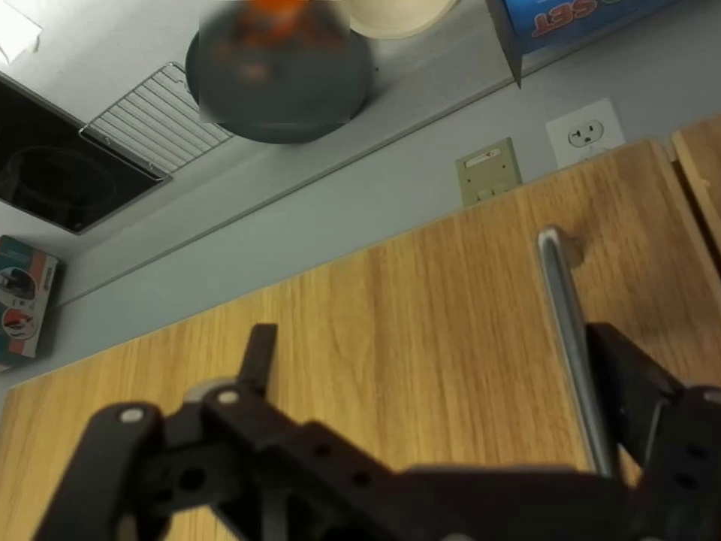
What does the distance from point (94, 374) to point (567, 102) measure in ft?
1.85

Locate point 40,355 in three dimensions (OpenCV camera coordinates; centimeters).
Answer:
(-69.7, 18.6, 114.8)

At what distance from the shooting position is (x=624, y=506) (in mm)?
81

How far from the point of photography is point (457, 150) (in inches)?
28.13

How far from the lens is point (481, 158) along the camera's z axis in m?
0.68

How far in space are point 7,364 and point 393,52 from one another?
99.5 cm

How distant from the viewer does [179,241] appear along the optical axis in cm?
100.0

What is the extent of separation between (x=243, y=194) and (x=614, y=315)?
0.82m

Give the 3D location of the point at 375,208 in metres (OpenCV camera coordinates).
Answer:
(0.020, -0.085, 0.760)

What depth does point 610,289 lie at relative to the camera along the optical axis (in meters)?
0.18

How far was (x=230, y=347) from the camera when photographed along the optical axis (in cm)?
29.0

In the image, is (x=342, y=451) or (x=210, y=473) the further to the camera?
(x=210, y=473)

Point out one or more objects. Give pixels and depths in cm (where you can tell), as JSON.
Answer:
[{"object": "tan switch plate", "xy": [487, 172], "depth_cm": 67.0}, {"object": "cabinet door", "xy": [405, 300]}, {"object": "white outlet", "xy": [586, 135], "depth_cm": 61.2}, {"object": "metal handle", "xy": [567, 331]}, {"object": "wire rack", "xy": [158, 124]}]

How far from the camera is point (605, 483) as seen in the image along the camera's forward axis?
0.10 m

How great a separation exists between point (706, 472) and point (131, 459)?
9.4 cm

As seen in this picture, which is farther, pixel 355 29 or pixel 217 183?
pixel 217 183

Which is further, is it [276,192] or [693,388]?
[276,192]

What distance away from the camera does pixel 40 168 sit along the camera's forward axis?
0.94 meters
